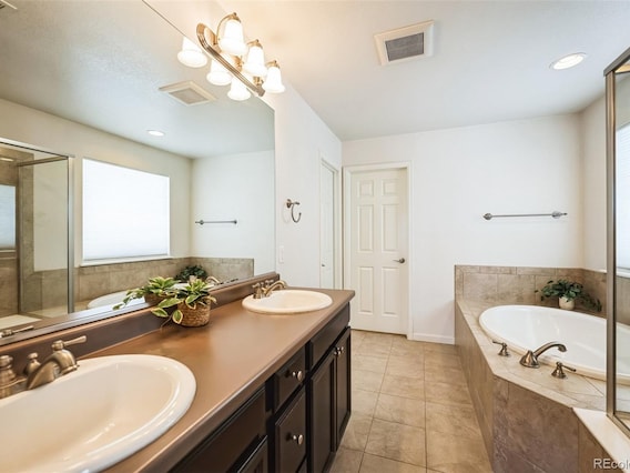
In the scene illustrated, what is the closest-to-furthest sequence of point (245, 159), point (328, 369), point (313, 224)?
point (328, 369) → point (245, 159) → point (313, 224)

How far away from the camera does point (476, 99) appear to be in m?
2.45

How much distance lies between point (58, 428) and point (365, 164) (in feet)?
10.9

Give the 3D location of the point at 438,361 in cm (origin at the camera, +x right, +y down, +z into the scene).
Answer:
(119, 120, 270)

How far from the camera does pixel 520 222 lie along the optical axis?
9.48 feet

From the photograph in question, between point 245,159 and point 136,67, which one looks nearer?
point 136,67

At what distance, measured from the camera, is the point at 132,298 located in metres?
1.01

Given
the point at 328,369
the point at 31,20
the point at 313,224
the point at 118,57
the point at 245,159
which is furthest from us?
the point at 313,224

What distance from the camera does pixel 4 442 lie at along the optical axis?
1.68 feet

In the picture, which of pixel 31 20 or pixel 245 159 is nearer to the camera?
pixel 31 20

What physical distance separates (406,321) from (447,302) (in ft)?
1.70

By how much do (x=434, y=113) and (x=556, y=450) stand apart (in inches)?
103

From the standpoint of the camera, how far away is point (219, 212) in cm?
144

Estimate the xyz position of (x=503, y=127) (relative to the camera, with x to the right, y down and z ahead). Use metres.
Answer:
(1.96, -1.14, 2.94)

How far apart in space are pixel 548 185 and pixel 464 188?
2.44ft

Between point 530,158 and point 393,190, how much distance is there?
137cm

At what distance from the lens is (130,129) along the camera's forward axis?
1028 millimetres

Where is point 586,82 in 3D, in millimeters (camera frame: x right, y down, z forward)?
(2109, -1196, 2197)

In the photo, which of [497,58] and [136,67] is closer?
[136,67]

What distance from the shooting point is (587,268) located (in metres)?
2.67

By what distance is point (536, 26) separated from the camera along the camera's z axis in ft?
5.21

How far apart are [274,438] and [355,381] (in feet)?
5.45

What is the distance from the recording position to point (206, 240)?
1.35 m
